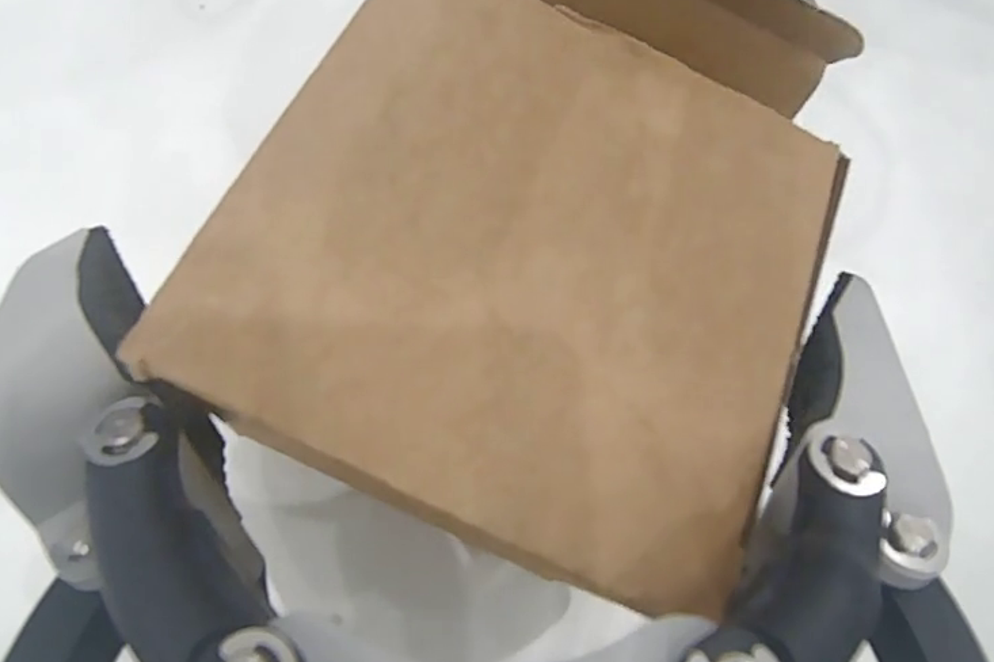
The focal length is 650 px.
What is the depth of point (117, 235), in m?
0.158
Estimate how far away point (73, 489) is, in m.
0.082
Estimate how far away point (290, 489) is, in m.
0.144
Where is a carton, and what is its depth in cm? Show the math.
Position in the image: (514, 255)
Opposite edges: (298, 93), (795, 353)
Size in the image = sqrt((795 - 298)**2 + (353 - 93)**2) = 561 px
Real size ~ 9.2 cm
Depth = focal length * real size / size in the image = 650 * 9.2 / 561 = 10.7 cm
